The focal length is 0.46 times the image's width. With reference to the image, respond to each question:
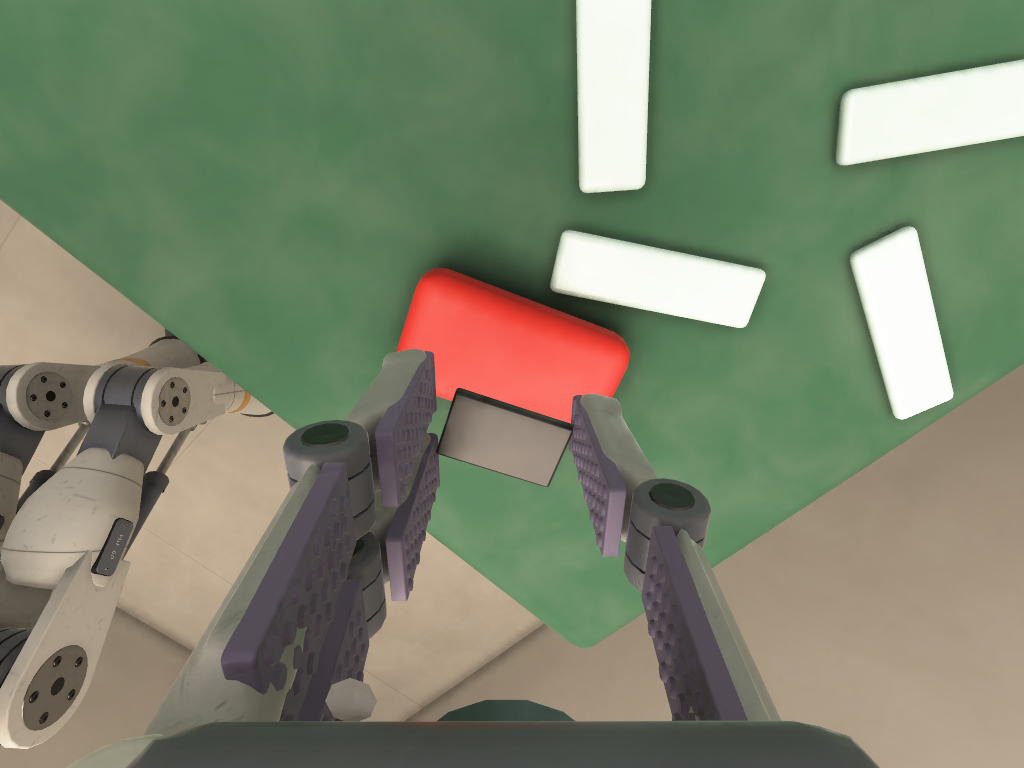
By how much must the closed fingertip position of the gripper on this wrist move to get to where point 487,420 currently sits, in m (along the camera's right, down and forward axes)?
(-0.005, -0.008, 0.011)

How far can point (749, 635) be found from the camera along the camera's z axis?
3.068 feet

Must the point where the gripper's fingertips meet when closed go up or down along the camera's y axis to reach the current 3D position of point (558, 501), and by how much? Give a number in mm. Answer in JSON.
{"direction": "down", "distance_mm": 47}

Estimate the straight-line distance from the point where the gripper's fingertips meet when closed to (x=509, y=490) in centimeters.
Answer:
14.8

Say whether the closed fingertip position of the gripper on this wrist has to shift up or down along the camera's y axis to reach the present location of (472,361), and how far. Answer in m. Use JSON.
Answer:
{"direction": "up", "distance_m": 0.028}

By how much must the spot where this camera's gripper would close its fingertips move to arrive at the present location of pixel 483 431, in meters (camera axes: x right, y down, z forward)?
(-0.006, -0.004, 0.012)

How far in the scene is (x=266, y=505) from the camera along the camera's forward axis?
1217mm

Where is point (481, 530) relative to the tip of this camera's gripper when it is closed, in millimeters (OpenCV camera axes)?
(-15, 66, 152)

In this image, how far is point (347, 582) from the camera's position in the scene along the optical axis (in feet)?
0.31

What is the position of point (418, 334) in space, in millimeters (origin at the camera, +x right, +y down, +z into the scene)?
(-40, -21, 210)

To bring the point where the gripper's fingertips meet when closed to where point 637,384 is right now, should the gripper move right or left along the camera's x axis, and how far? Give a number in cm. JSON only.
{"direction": "right", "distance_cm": 6.5}

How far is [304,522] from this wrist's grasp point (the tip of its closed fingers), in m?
0.07

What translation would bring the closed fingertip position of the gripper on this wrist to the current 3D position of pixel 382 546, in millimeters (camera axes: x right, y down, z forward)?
(-27, 19, -18)

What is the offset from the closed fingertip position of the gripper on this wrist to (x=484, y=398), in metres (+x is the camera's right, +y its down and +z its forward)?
(-0.006, -0.014, 0.010)

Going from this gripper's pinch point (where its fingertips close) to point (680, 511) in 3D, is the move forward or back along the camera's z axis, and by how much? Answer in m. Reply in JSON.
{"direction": "back", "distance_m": 0.038}

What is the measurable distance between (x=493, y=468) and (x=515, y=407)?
2.1 cm

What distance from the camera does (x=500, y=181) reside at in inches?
8.36

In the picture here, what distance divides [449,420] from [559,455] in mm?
34

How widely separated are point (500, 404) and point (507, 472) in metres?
0.02

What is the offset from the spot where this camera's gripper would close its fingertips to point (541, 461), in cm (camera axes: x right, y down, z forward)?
(1.1, 0.5, 1.6)
